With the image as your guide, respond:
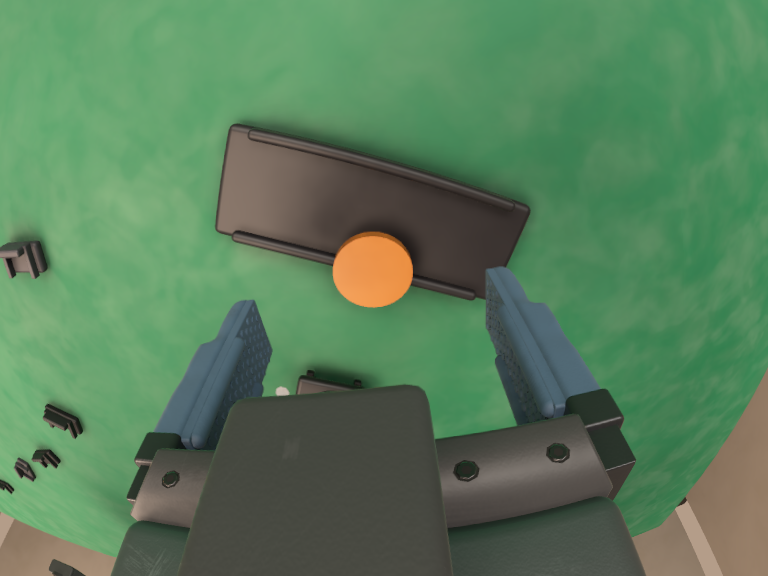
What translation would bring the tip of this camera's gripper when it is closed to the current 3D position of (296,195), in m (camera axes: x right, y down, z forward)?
(-0.038, -0.056, 0.023)

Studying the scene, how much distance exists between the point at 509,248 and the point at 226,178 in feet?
0.496

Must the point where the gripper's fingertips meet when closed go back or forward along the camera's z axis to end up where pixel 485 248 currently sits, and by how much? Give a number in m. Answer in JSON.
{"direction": "forward", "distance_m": 0.039}

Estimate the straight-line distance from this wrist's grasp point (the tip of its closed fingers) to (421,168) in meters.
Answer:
0.078

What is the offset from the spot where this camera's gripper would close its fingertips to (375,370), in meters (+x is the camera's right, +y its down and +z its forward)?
(-0.001, 0.044, 0.089)

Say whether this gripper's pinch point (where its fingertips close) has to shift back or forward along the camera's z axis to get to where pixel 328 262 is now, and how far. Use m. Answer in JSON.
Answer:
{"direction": "forward", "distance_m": 0.035}

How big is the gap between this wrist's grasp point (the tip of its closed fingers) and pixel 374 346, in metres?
0.083

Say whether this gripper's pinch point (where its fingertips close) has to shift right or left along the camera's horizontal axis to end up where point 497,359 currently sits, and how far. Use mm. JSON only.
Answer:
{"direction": "right", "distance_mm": 47}

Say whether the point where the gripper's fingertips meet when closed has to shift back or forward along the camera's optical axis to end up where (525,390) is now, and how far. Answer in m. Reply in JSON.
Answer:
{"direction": "back", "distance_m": 0.051}

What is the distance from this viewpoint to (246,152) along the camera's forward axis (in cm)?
16.9

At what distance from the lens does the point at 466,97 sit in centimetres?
16.5

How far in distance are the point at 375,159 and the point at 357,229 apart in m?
0.038

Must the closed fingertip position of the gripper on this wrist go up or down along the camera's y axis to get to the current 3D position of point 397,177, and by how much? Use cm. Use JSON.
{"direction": "up", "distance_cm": 6.3}

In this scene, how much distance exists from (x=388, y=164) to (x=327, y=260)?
5.8 centimetres

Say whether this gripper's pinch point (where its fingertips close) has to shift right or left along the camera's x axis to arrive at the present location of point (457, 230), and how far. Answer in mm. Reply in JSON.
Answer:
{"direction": "right", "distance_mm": 42}

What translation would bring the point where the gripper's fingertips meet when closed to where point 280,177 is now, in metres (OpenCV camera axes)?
(-0.045, -0.064, 0.018)

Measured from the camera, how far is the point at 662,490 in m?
0.387

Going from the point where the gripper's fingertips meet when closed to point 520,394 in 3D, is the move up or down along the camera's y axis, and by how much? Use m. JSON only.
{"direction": "down", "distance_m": 0.023}

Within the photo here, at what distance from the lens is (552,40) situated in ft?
0.489

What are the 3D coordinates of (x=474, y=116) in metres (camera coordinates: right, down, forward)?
(0.044, -0.084, 0.170)
